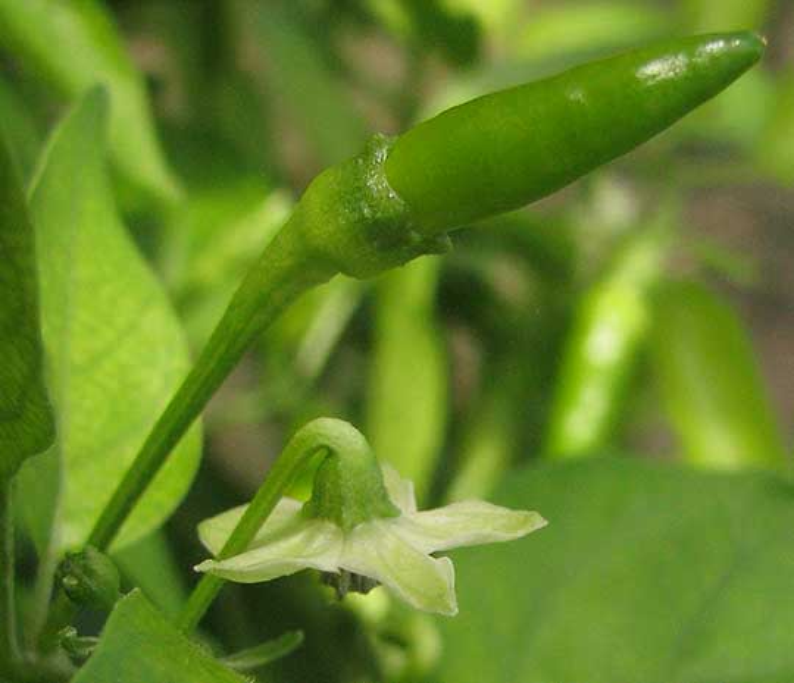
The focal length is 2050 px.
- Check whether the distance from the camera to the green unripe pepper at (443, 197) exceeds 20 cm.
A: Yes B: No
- B
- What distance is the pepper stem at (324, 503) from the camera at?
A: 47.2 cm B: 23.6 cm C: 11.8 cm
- C
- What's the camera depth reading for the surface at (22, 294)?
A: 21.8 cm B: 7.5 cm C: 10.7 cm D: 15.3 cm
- C
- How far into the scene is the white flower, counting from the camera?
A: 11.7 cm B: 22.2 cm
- A
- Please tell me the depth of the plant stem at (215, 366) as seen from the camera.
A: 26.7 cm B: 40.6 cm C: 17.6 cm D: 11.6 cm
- D
